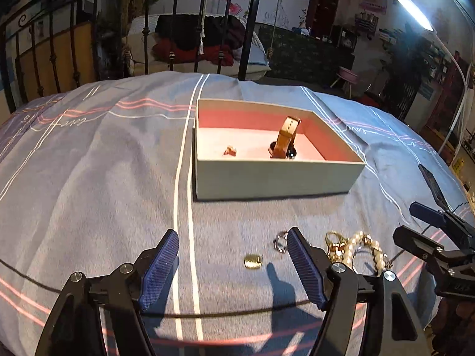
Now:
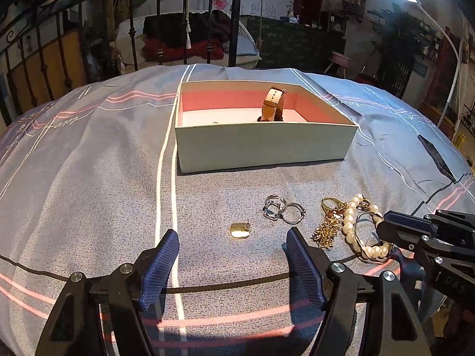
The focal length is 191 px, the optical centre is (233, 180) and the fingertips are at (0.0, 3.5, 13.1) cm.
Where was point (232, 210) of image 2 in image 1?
[245, 242]
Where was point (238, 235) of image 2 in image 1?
[251, 265]
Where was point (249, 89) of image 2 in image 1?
[264, 112]
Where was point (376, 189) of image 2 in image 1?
[375, 224]
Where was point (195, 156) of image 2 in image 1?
[213, 185]
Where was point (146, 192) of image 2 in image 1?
[163, 217]
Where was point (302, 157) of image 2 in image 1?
[311, 190]
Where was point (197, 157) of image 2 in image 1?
[215, 186]
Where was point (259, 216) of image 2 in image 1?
[270, 249]
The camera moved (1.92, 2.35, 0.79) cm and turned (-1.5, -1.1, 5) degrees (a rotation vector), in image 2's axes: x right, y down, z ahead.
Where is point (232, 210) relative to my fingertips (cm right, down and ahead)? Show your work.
Same point in image 1: (245, 242)
Lens distortion: too large to triangulate
Depth by eye ≈ 14.9 cm
Right of the camera = (x - centre x) * depth / focal length = (232 - 233) * 14.9 / 191 = -0.1 cm
Down from the camera = (y - centre y) * depth / focal length = (210 - 180) * 14.9 / 191 = 2.3 cm
From the fingertips = (right, down, depth) - fingertips = (-0.1, 2.3, 14.9) - (0.0, 3.5, 13.1) = (-0.1, -1.2, 1.8) cm
Between the fingers? no
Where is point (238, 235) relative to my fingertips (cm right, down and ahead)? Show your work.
Same point in image 1: (251, 265)
Lens distortion: small
Without the rotation = (251, 265) rotated by (1.5, 1.1, -5) degrees = (262, 257)
Parallax in x = 262 - 238 = 24 px
Pixels from centre = 262 - 233 = 29 px
Depth = (focal length * move right - pixels from centre * move ahead) / parallax = (191 * 1.92 - 29 * 0.79) / 24 = (366.72 - 22.91) / 24 = 343.81 / 24 = 14.3 cm
Right of the camera = (x - centre x) * depth / focal length = (238 - 233) * 14.3 / 191 = 0.4 cm
Down from the camera = (y - centre y) * depth / focal length = (235 - 180) * 14.3 / 191 = 4.1 cm
From the fingertips = (right, down, depth) - fingertips = (0.4, 4.1, 14.3) - (0.0, 3.5, 13.1) = (0.4, 0.6, 1.2) cm
Between the fingers? maybe
